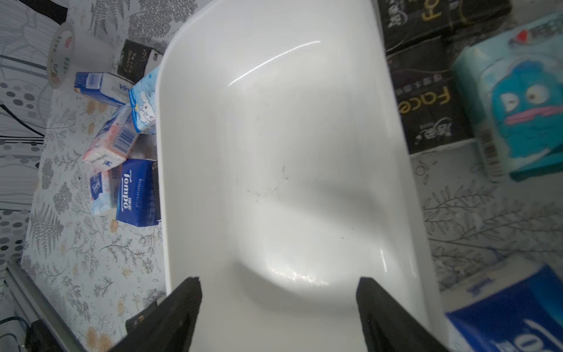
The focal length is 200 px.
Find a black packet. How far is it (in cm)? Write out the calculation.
Position in the image: (437, 127)
Opposite edges: (415, 45), (442, 149)
Size in the image = sqrt((442 - 415)**2 + (149 - 45)**2) = 107 px
Physical size ~ 6.3 cm
Depth = focal length * physical size / size in the image = 200 * 6.3 / 107 = 11.8 cm
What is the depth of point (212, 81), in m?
0.20
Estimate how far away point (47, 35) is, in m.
0.44
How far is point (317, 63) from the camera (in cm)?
17.1
